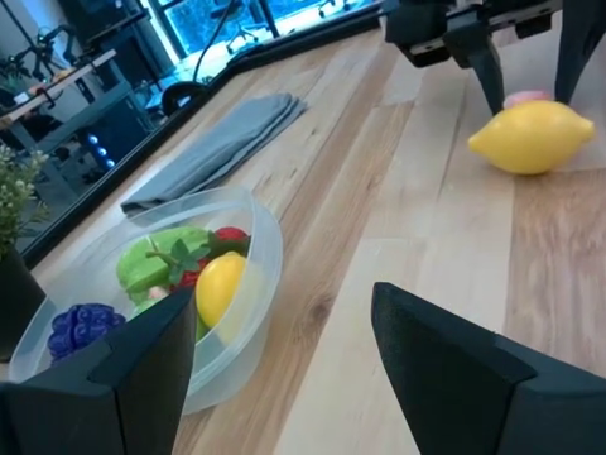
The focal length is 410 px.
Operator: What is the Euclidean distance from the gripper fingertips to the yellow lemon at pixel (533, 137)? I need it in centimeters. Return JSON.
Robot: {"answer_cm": 22.1}
